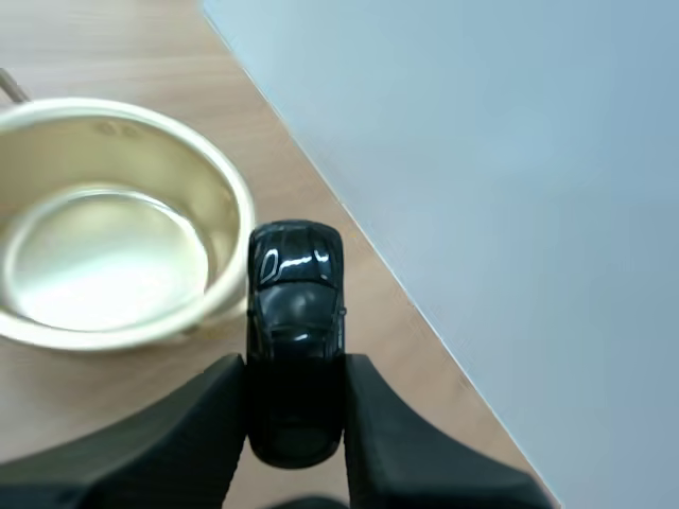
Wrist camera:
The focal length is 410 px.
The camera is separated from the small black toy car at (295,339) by 10.4 centimetres.
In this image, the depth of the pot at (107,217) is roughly 28.8 centimetres.
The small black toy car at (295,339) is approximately 2.6 centimetres in width.
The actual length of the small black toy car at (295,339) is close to 6.7 centimetres.
